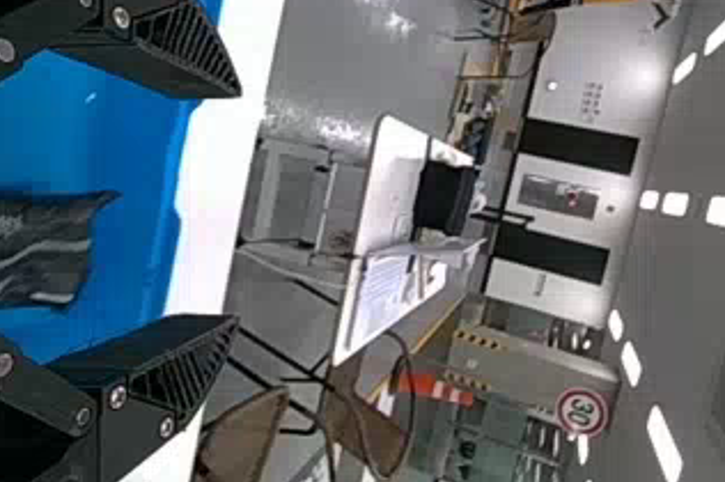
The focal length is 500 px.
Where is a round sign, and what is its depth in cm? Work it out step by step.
Position in the image: (581, 407)
Endpoints: (558, 411), (606, 411)
Size in the image = 606 - 558 = 48 px
True size ≈ 45.2 cm
Depth = focal length · true size / size in the image = 500 · 45.2 / 48 = 470.8 cm
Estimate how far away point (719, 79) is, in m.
5.989
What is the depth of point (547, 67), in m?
8.774
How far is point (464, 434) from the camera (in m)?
10.216
